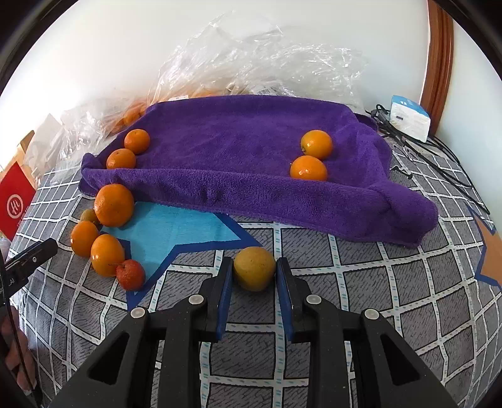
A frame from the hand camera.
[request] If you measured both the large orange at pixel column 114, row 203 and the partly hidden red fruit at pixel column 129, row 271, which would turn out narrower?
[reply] partly hidden red fruit
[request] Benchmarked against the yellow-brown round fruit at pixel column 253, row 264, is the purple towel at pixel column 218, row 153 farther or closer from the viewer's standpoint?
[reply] farther
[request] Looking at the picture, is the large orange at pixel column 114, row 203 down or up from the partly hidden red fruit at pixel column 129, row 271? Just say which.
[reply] up
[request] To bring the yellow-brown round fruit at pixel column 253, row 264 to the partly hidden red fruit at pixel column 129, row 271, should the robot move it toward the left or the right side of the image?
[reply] left
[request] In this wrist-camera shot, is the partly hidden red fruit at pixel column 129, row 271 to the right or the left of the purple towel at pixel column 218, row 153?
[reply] left
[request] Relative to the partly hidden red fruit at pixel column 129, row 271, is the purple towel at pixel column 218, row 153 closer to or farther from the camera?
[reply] farther
